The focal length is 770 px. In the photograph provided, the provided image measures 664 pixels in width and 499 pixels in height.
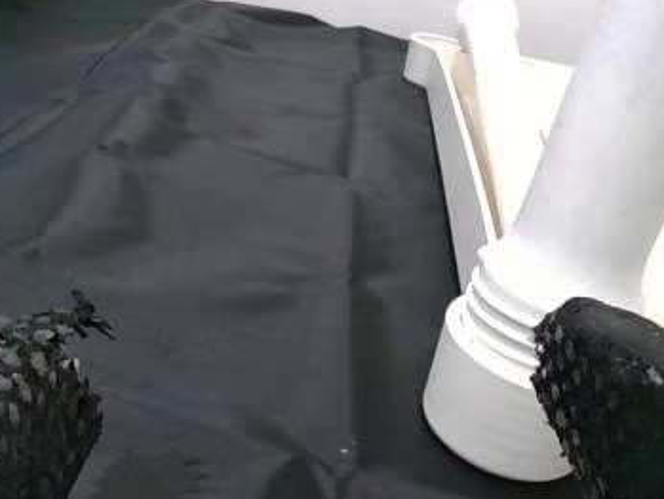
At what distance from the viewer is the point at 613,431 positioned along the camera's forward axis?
0.285 ft

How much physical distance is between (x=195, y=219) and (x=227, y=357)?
0.101m

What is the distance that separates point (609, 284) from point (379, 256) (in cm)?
13.4

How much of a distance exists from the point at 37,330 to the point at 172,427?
0.121 meters

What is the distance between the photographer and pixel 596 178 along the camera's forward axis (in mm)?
197

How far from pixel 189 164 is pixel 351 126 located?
14.1cm

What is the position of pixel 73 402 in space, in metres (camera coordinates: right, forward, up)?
(-0.031, 0.090, -0.018)

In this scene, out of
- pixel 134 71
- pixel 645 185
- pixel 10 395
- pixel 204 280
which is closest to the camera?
pixel 10 395

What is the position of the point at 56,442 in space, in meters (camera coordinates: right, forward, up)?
(-0.031, 0.083, -0.021)

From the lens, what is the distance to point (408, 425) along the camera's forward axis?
0.748 feet

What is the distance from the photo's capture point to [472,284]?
22.4cm

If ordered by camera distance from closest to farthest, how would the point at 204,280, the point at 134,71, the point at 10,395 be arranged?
the point at 10,395 < the point at 204,280 < the point at 134,71

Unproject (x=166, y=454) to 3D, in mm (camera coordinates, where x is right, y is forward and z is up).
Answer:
(-43, 195, -53)

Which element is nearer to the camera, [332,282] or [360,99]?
[332,282]

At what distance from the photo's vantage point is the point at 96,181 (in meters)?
0.339

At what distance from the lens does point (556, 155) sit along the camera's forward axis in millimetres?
203

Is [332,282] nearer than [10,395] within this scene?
No

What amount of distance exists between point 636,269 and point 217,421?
118 millimetres

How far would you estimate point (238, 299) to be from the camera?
0.272 metres

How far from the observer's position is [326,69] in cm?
60.7

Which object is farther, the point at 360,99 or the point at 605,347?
the point at 360,99

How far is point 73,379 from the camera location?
0.299 feet
